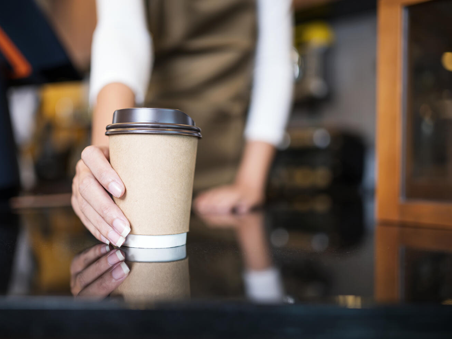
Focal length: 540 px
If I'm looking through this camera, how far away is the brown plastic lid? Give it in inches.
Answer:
19.1 inches.
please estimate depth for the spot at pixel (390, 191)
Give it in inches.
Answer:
28.2 inches.
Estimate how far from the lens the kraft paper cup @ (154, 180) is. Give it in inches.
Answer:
19.9 inches.
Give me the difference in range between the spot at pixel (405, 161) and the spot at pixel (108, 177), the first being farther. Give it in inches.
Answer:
7.6 inches.
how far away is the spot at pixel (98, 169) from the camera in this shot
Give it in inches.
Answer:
20.8 inches.
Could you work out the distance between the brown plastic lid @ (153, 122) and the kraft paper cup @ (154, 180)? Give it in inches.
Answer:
2.2 inches.
